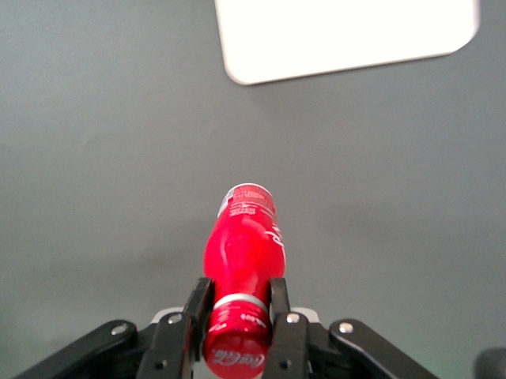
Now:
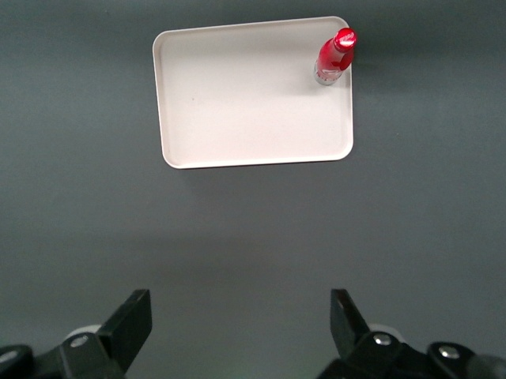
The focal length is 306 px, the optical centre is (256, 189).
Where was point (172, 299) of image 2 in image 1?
hidden
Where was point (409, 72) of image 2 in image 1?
out of view
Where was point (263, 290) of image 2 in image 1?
[369, 229]
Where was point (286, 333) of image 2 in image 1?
[400, 281]
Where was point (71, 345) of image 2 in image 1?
on the gripper
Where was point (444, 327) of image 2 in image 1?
out of view
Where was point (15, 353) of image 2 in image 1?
on the gripper
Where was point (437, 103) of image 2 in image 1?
out of view
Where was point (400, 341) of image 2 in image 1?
on the gripper
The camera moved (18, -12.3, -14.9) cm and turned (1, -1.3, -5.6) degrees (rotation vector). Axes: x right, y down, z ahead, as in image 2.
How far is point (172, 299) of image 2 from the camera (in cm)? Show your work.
Match in image 1: hidden, so can't triangulate
Estimated depth ≈ 67.6 cm
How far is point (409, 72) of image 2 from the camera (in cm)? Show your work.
Match in image 1: out of view, so can't triangulate
Estimated depth ≈ 56.9 cm
